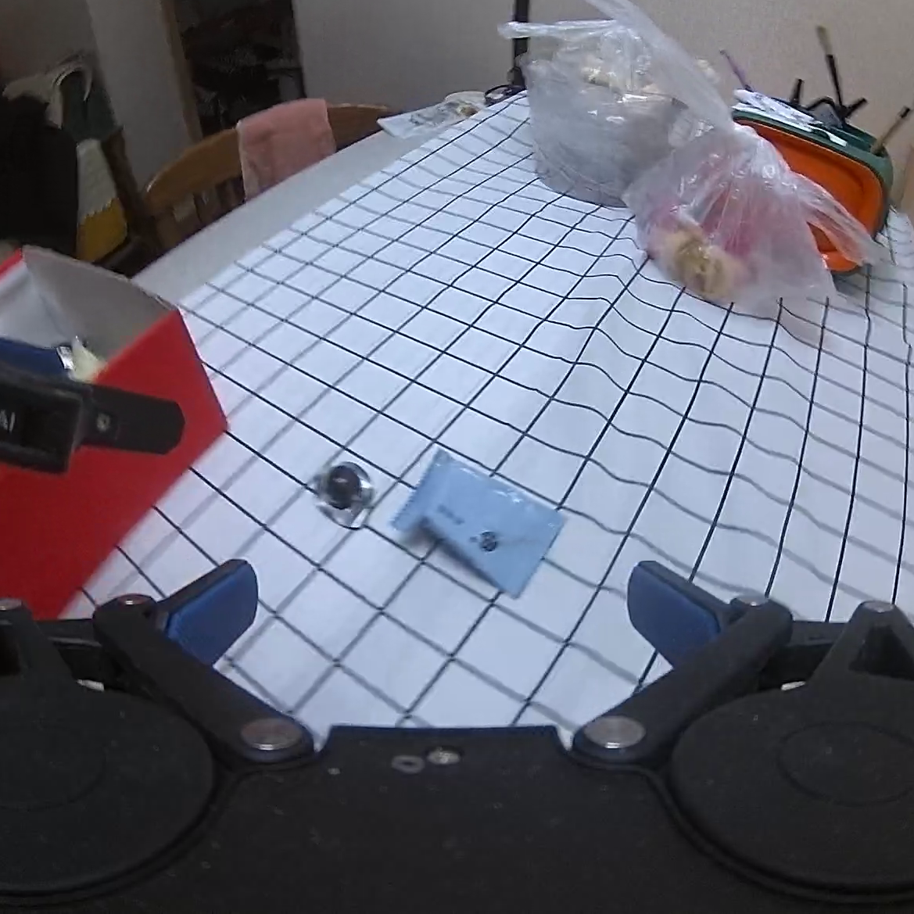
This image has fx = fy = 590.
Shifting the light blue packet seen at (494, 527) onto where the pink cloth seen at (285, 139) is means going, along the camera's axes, 28 cm to the left, 51 cm up and 50 cm forward.
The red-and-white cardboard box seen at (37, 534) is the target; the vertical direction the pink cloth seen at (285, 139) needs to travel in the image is down.
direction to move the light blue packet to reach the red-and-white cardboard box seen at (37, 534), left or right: left
